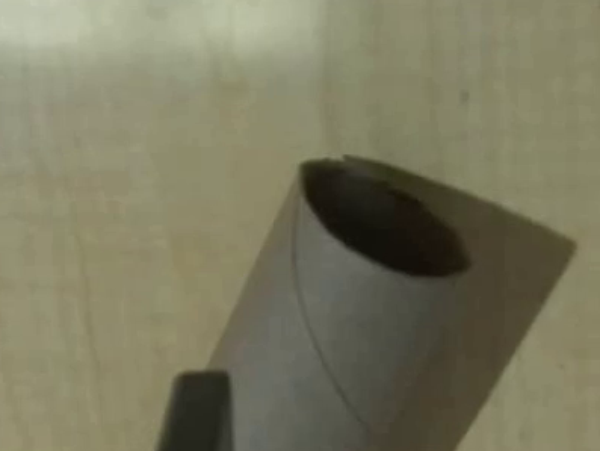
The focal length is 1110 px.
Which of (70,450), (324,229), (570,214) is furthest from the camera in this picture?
(70,450)

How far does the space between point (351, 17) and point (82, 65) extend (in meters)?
0.062

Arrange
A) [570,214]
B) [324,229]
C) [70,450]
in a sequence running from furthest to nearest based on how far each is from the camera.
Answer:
1. [70,450]
2. [570,214]
3. [324,229]

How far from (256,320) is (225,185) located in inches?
1.50

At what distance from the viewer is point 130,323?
0.899 feet

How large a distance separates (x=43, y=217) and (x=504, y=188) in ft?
0.359

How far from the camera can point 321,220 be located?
0.220 m

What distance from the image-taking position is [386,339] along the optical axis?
22.1 cm

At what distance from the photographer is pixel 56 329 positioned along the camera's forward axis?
27.8cm

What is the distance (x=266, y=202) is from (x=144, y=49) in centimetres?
4.3

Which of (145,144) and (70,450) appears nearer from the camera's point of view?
(145,144)

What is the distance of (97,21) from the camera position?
0.250 metres

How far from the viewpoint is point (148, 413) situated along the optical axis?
0.282 meters

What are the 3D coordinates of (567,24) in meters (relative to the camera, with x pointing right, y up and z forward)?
(0.056, 0.041, 0.233)

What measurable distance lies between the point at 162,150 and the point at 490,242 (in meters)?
0.078

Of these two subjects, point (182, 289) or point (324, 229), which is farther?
point (182, 289)

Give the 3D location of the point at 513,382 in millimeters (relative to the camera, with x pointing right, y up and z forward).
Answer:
(51, -37, 262)

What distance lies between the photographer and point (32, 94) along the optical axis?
0.259 metres

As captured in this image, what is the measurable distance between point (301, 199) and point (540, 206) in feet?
0.187

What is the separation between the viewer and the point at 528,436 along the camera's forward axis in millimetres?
266

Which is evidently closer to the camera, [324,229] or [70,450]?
[324,229]

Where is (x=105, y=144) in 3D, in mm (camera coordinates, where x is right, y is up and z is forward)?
(-45, 18, 260)

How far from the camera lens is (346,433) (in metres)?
0.232
